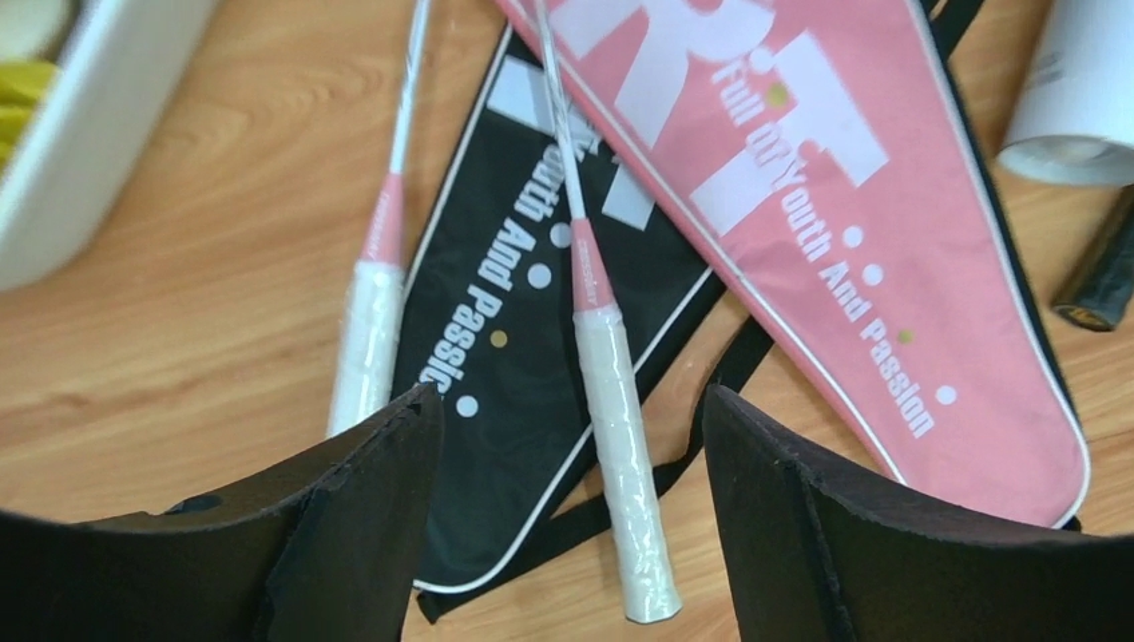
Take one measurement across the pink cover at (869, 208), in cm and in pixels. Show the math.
Physical size ≈ 15.1 cm
Endpoints: (748, 308), (963, 131)
Apparent size = √((963 − 748)² + (308 − 131)²) = 278 px
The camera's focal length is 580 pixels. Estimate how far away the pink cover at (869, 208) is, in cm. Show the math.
Depth = focal length × physical size / apparent size = 580 × 15.1 / 278 = 31.5 cm
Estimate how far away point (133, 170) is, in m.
0.302
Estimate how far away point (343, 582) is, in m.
0.085
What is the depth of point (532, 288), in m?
0.305
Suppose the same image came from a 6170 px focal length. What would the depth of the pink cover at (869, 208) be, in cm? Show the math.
Depth = focal length × physical size / apparent size = 6170 × 15.1 / 278 = 335.1 cm
